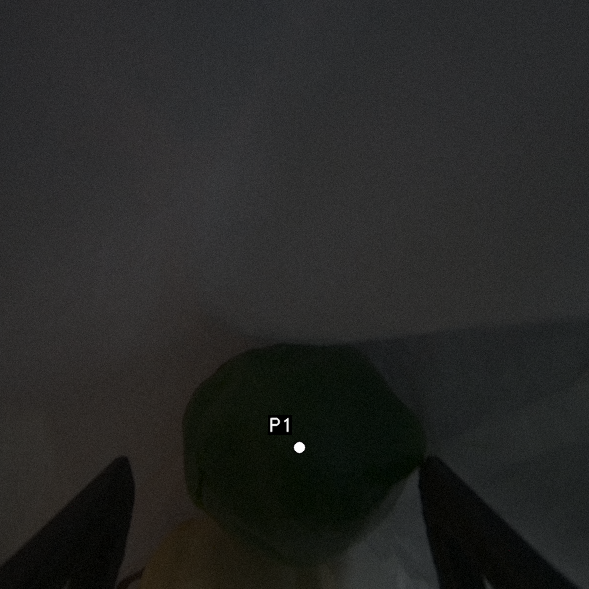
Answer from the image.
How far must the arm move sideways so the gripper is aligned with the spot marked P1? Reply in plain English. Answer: Maybe 0.007m right.
